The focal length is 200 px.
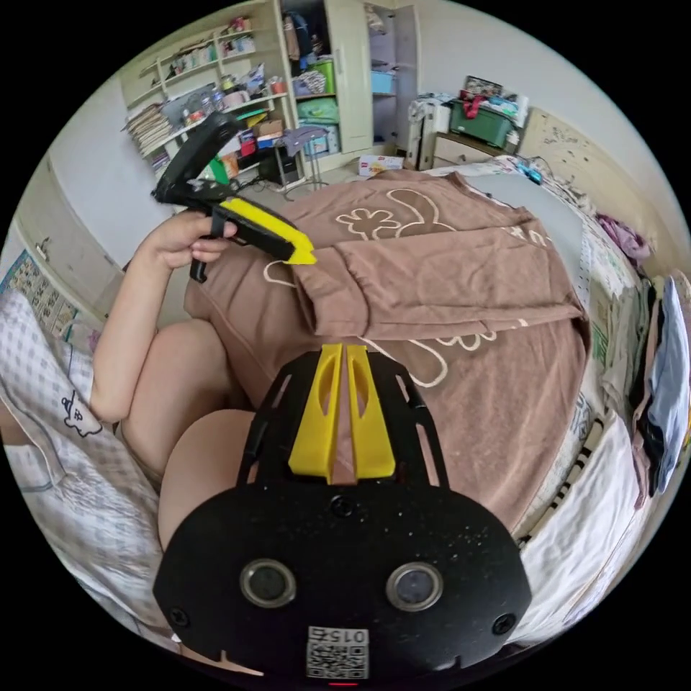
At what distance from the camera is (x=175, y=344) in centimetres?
21.5

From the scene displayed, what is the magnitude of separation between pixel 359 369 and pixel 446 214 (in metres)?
0.443

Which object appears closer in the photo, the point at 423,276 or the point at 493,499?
the point at 493,499

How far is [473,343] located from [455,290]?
0.277 feet

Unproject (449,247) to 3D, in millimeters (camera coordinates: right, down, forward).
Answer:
(182, -178, 296)

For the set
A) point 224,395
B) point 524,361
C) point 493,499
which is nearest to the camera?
point 493,499

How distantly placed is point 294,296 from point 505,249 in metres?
0.413

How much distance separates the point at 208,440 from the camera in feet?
0.494

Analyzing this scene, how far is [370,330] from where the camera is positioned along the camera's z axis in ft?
0.737

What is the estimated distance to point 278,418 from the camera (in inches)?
2.90

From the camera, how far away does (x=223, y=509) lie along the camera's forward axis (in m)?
0.039

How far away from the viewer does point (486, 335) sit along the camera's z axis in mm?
223

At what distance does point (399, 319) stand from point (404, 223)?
0.782 ft

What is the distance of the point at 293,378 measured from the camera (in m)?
0.092

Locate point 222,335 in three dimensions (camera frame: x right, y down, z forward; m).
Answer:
(-0.180, -0.021, 0.263)

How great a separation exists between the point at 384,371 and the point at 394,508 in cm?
6.3

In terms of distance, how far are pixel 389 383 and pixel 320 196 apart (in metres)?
0.506

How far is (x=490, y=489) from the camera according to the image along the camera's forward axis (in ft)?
0.496

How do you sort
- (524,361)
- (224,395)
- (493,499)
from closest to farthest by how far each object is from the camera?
1. (493,499)
2. (524,361)
3. (224,395)

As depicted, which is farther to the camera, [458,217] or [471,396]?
[458,217]

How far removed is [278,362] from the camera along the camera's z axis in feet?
0.717

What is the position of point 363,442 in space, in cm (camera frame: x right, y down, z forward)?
(0.7, 3.2, 6.6)
